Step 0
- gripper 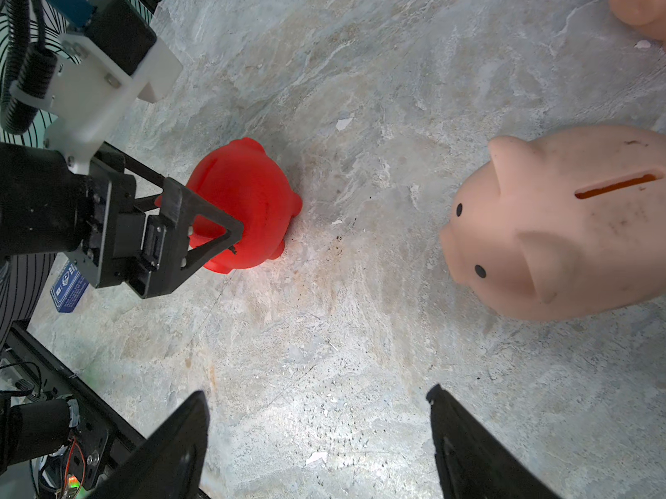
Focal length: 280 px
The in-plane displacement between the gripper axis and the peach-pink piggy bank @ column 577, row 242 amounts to 123 millimetres right and 31 millimetres up.
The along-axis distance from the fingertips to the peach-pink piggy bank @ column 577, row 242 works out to 56 millimetres.
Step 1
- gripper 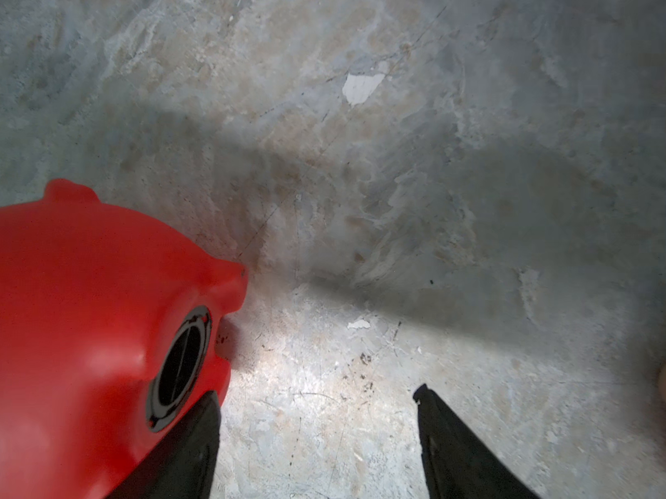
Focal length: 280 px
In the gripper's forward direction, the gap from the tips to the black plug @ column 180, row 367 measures 15 millimetres.
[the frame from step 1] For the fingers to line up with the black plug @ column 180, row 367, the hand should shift 52 millimetres left.
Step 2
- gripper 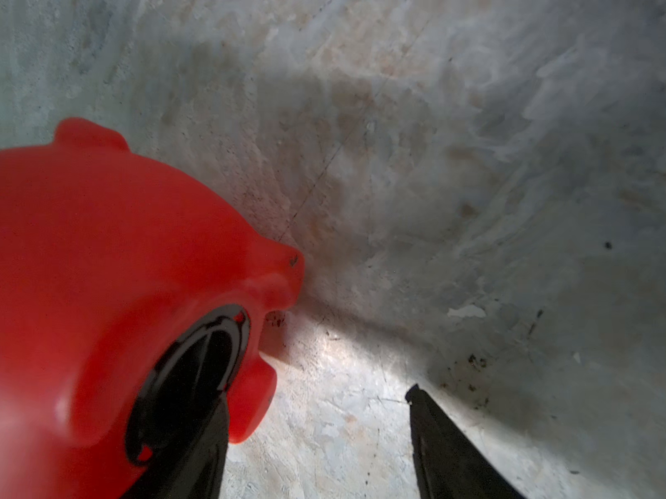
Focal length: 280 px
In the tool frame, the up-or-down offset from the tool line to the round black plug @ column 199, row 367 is 25 millimetres up.
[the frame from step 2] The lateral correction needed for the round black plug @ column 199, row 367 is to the left.
